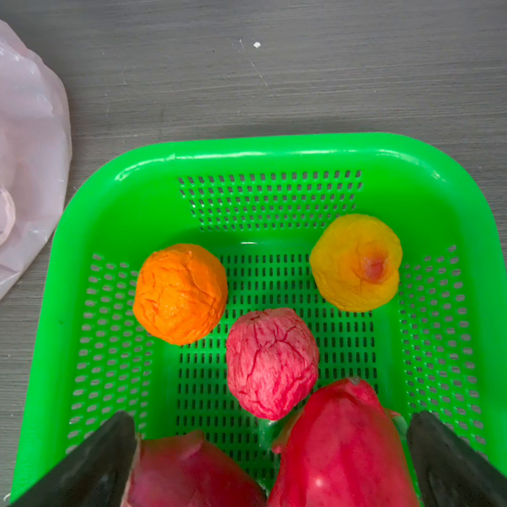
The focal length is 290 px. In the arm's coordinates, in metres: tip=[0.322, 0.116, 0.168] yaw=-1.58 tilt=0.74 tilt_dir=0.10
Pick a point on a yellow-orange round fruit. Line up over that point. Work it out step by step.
Yellow-orange round fruit: pixel (182, 276)
Spot straight below the gripper: (294, 386)
Error right in the picture ≈ -0.079 m
Error up in the picture ≈ 0.066 m
Picture right, in the arm's axes = (cos(yaw), sin(yaw)) = (cos(-1.58), sin(-1.58)) = (-0.009, -1.000)
Picture up, in the arm's axes = (-sin(yaw), cos(yaw)) = (1.000, -0.009)
Move = error right × picture right + error up × picture up = -0.079 × (-0.009, -1.000) + 0.066 × (1.000, -0.009) = (0.067, 0.078) m
New position = tip + move = (0.322, 0.116) + (0.067, 0.078) = (0.389, 0.194) m
Distance to move = √(0.067² + 0.078²) = 0.103 m
Lined up before moving (within 0.02 m)? 0.103 ≥ 0.02, so no
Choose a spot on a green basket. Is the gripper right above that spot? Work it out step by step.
Green basket: pixel (248, 197)
Spot straight below the gripper: (294, 386)
Error right in the picture ≈ -0.034 m
Error up in the picture ≈ 0.123 m
Picture right, in the arm's axes = (cos(yaw), sin(yaw)) = (cos(-1.58), sin(-1.58)) = (-0.009, -1.000)
Picture up, in the arm's axes = (-sin(yaw), cos(yaw)) = (1.000, -0.009)
Move = error right × picture right + error up × picture up = -0.034 × (-0.009, -1.000) + 0.123 × (1.000, -0.009) = (0.123, 0.033) m
New position = tip + move = (0.322, 0.116) + (0.123, 0.033) = (0.445, 0.149) m
Distance to move = √(0.123² + 0.033²) = 0.127 m
Lined up (within 0.02 m)? 0.127 ≥ 0.02, so no
